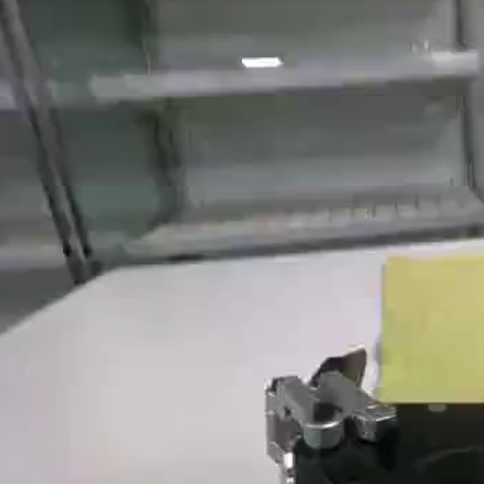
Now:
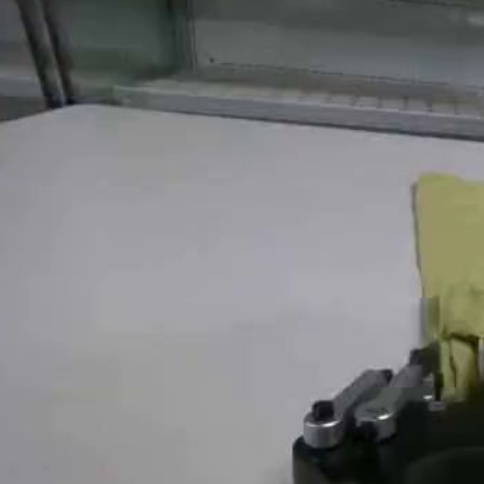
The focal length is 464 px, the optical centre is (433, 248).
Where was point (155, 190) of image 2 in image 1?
[187, 330]
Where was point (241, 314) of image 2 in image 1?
[265, 406]
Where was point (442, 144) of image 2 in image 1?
[401, 249]
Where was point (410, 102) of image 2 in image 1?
[378, 208]
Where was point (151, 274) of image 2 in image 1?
[199, 391]
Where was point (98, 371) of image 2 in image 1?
[181, 457]
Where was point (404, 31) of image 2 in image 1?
[364, 147]
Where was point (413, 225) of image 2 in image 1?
[379, 322]
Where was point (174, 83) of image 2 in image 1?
[173, 227]
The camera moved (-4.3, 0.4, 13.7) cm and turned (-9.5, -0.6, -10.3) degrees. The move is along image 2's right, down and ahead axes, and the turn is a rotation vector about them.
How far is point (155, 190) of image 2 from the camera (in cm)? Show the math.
Match in image 1: (187, 330)
Lens distortion: small
With the camera's turn undone = (187, 330) rotated by (9.5, 0.6, 10.3) degrees = (191, 208)
Shift in x = 191 - 155 = 36 px
Pixels from centre = 191 - 433 = -242 px
Depth = (focal length * move right - pixels from centre * move ahead) / shift = (464 * (-4.3) - (-242) * 13.7) / 36 = (-1995.2 - (-3315.4)) / 36 = 1320.2 / 36 = 36.7 cm
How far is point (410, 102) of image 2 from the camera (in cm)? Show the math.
Match in image 1: (378, 208)
Lens distortion: small
With the camera's turn undone = (378, 208) rotated by (9.5, 0.6, 10.3) degrees = (397, 120)
Shift in y = 120 - 102 = 18 px
Pixels from centre = 120 - 248 = -128 px
Depth = (focal length * move down - pixels from centre * move ahead) / shift = (464 * 0.4 - (-128) * 13.7) / 18 = (185.6 - (-1753.6)) / 18 = 1939.2 / 18 = 107.7 cm
